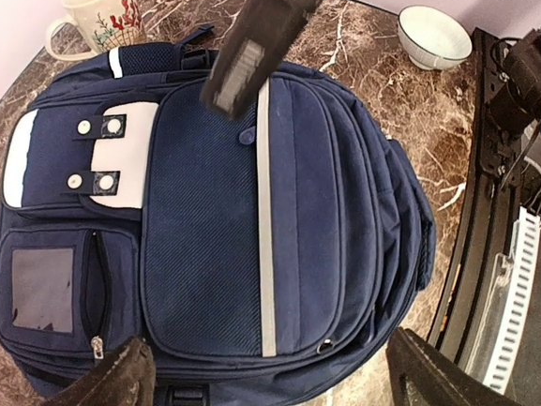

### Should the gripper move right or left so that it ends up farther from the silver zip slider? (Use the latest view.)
right

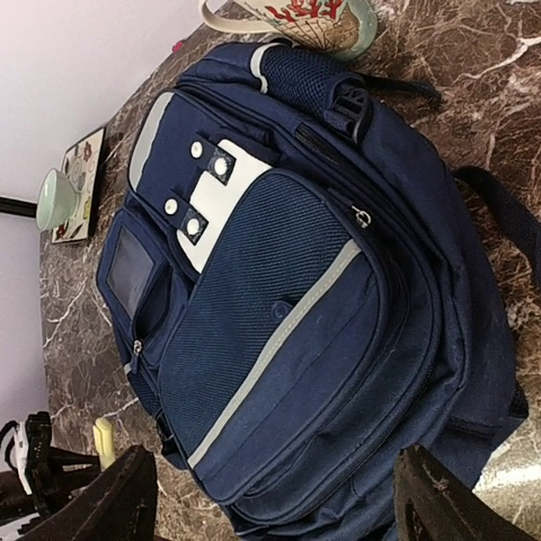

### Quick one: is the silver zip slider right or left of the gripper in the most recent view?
right

